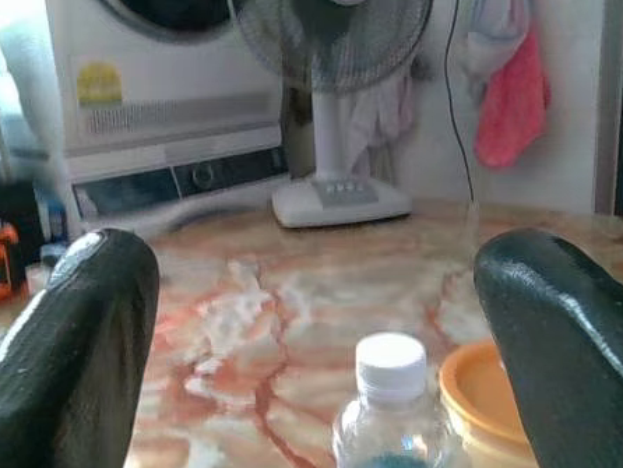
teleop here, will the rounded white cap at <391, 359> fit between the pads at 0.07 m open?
Yes.
